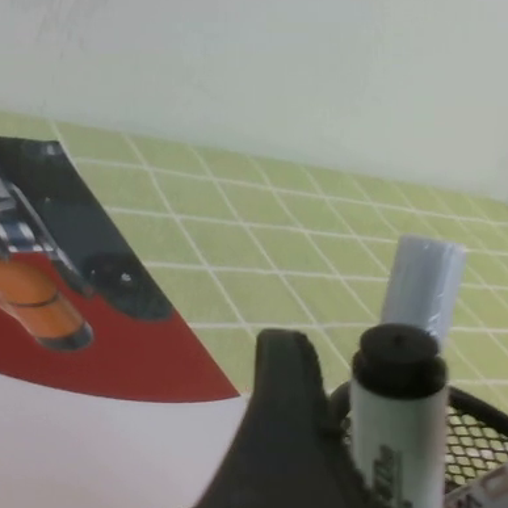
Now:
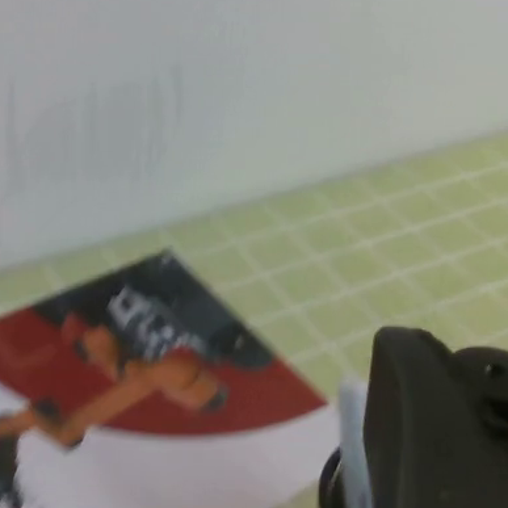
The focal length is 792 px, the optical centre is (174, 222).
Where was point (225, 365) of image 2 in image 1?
[98, 300]
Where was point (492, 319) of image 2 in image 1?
[446, 365]
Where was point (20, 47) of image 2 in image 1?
out of view
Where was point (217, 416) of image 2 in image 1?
[70, 361]
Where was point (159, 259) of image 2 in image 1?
[42, 146]
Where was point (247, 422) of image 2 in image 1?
[115, 383]
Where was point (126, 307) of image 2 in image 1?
out of view
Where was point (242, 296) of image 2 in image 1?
[140, 228]
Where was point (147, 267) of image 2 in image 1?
[21, 148]
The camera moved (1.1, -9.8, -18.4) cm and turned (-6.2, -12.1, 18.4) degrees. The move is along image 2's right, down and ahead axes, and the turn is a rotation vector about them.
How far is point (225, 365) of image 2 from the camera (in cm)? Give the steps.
In image 1: (98, 300)
Lens distortion: small
Without the rotation = (98, 300) rotated by (6.2, 12.1, -18.4) degrees = (278, 209)
Shift in y = 209 - 365 = -156 px
Pixels from centre = 209 - 222 = -13 px
Depth = (focal length · move down - pixels from centre · move ahead) / shift = (792 · (-9.8) - (-13) · (-18.4)) / (-156) = (-7761.6 - 239.2) / (-156) = -8000.8 / (-156) = 51.3 cm
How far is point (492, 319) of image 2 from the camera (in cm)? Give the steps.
In image 1: (446, 365)
Lens distortion: small
Without the rotation = (446, 365) rotated by (6.2, 12.1, -18.4) degrees = (667, 159)
Shift in x = 667 - 492 = 175 px
Pixels from centre = 667 - 174 = 493 px
Depth = (focal length · move right - pixels from centre · move ahead) / shift = (792 · 1.1 - 493 · (-18.4)) / 175 = (871.2 - (-9071.2)) / 175 = 9942.4 / 175 = 56.8 cm
